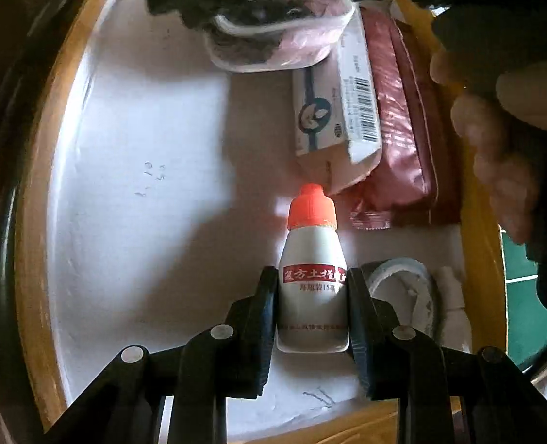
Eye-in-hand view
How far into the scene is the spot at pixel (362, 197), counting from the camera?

14.1 centimeters

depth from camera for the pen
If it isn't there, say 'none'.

none

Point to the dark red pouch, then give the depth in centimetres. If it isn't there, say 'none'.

(406, 147), 14.6 centimeters

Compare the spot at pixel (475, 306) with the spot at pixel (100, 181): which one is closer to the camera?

The spot at pixel (100, 181)

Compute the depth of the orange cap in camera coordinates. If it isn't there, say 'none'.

11.9 centimeters

